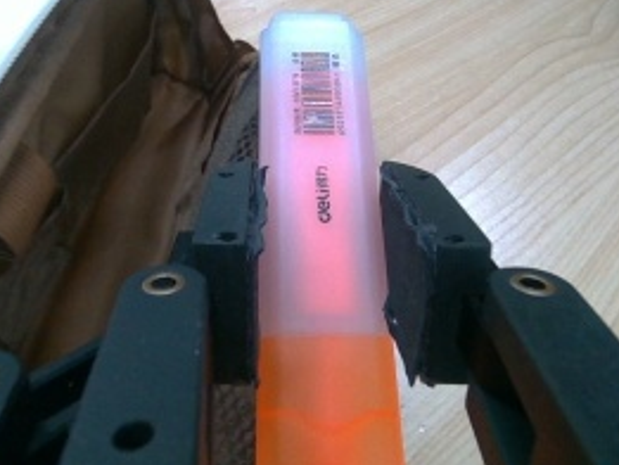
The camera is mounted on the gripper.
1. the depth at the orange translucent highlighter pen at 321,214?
The orange translucent highlighter pen at 321,214 sits about 10.2 cm away.
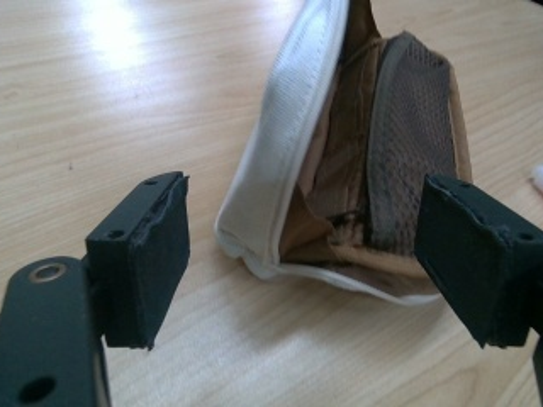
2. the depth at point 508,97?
Point 508,97 sits about 33.0 cm away.
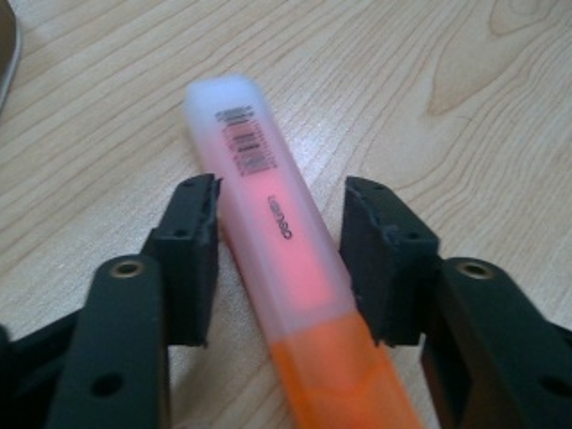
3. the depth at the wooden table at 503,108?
The wooden table at 503,108 sits about 14.8 cm away.
